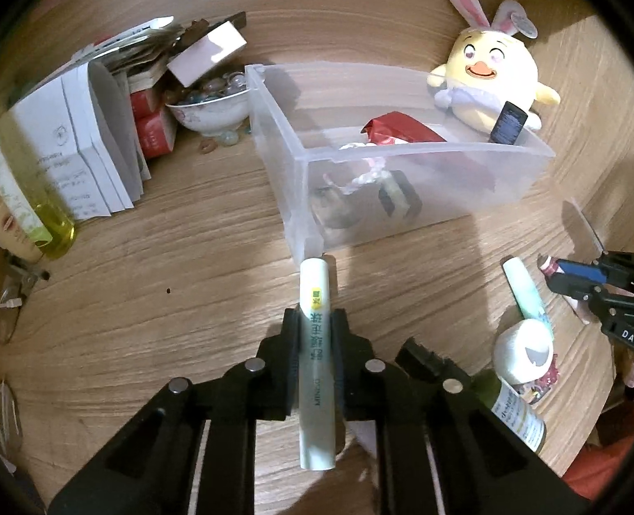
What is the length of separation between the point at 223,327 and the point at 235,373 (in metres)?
0.060

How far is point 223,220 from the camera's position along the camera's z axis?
16.8cm

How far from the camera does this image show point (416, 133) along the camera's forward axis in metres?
0.204

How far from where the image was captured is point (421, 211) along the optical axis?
153 mm

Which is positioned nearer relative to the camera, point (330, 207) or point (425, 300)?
point (330, 207)

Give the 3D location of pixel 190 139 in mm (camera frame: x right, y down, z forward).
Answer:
(-140, -130, 230)

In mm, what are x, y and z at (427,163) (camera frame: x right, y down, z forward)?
(55, -46, 110)

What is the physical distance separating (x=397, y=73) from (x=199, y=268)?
0.264m

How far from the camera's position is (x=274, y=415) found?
6.3 cm

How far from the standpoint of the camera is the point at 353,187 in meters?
0.108

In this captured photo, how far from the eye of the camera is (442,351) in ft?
0.403

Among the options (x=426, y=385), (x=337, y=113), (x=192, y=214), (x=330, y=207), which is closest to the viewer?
(x=426, y=385)

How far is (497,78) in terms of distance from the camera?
0.203m

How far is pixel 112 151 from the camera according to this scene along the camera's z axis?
0.409ft

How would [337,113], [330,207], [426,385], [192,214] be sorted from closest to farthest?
1. [426,385]
2. [330,207]
3. [192,214]
4. [337,113]

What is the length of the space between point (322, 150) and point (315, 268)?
6.5cm

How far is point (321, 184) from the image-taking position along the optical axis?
99 mm

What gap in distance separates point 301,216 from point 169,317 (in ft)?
0.315

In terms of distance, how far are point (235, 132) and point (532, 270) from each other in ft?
0.999

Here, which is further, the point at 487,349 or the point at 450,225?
the point at 450,225

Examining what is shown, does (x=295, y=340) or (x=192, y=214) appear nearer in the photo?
(x=295, y=340)

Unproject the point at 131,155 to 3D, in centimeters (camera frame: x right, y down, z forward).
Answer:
(-15.6, -8.6, 15.7)

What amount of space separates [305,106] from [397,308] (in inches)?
7.92
